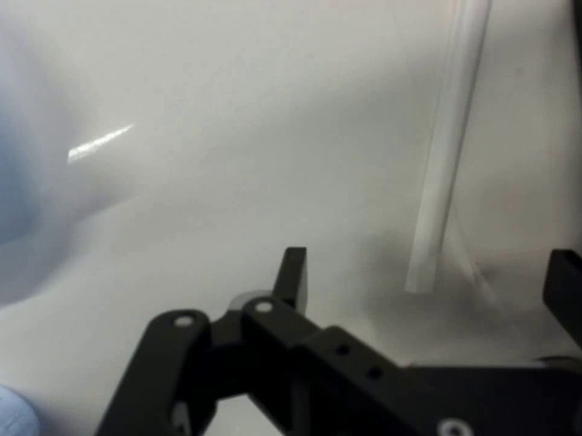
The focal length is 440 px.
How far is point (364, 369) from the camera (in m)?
0.086
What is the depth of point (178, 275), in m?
0.208
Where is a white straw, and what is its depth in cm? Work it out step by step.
Position in the image: (448, 146)
Edges: (430, 142), (461, 148)
Size in the image = sqrt((461 - 430)^2 + (148 - 142)^2) = 32 px
Physical size ≈ 1.4 cm
Depth = focal length * physical size / size in the image = 440 * 1.4 / 32 = 19.2 cm
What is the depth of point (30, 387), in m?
0.230
